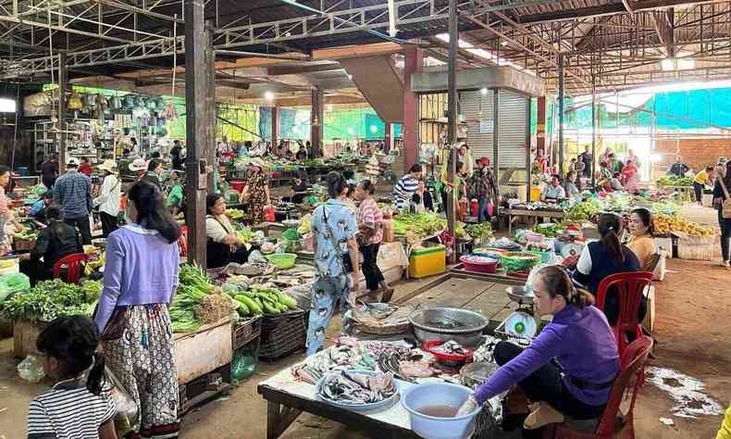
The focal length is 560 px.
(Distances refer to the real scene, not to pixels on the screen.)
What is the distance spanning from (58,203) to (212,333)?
5.52 meters

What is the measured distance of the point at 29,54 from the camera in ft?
55.1

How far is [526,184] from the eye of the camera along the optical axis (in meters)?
14.8

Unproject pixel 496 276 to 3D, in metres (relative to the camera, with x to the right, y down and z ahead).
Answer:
(1.61, 0.70, 6.83)

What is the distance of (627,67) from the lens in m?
19.2

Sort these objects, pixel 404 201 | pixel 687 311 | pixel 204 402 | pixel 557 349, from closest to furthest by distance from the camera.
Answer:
1. pixel 557 349
2. pixel 204 402
3. pixel 687 311
4. pixel 404 201

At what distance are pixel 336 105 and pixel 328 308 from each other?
29.3 metres

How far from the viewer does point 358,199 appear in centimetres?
707

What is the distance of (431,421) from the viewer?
2830mm

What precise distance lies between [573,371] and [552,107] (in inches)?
1054

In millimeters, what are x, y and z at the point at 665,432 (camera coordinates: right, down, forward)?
(2184, 1552, 4055)

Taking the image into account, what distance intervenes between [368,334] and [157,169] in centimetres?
611

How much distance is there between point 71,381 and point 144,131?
61.8ft

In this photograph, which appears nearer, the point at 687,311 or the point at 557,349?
the point at 557,349

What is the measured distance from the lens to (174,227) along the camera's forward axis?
333cm

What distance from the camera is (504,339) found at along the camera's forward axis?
427 cm

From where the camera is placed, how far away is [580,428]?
3096mm

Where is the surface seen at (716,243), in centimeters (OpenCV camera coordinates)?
(731, 49, 1161)

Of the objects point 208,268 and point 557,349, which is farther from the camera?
point 208,268

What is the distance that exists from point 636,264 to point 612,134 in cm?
2605

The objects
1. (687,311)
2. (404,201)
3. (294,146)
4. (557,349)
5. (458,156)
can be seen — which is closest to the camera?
(557,349)

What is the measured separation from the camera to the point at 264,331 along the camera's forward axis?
527cm

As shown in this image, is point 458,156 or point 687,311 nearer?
point 687,311
